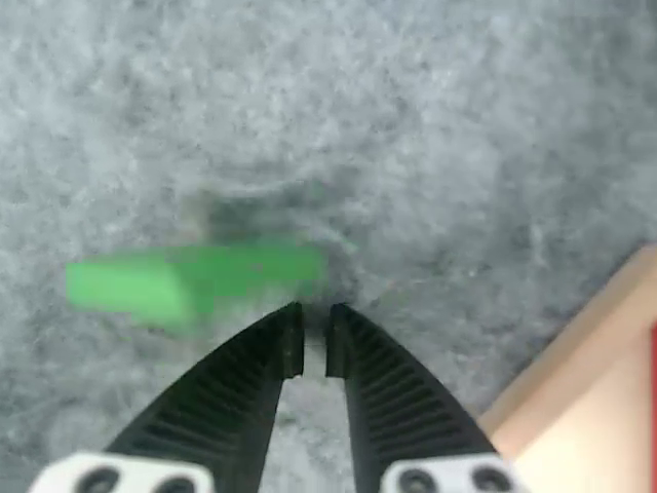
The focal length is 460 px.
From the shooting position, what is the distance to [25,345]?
0.128 metres

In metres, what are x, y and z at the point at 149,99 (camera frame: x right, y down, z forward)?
(-0.044, -0.035, 0.109)

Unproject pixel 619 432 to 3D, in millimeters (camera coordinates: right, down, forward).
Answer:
(73, 48, 120)

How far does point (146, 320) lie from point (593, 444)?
0.400ft

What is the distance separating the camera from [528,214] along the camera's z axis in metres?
0.110

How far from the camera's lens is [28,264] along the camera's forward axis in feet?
0.401

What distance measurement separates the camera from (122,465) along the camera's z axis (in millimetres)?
71

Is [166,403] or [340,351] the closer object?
[166,403]

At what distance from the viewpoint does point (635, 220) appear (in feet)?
0.356

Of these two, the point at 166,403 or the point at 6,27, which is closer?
the point at 166,403

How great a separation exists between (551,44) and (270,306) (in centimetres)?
8.9

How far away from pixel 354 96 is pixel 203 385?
0.232 feet

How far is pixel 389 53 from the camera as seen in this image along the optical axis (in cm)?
10.3

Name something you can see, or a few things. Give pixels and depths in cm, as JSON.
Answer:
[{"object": "wooden tray", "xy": [575, 370], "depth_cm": 11.0}, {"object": "grey carpet", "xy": [462, 134], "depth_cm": 10.7}]

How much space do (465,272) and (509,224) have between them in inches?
0.61

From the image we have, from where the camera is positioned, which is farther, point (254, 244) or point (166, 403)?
point (254, 244)

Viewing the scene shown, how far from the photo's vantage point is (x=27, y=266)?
12.3cm

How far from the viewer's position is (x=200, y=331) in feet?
0.403
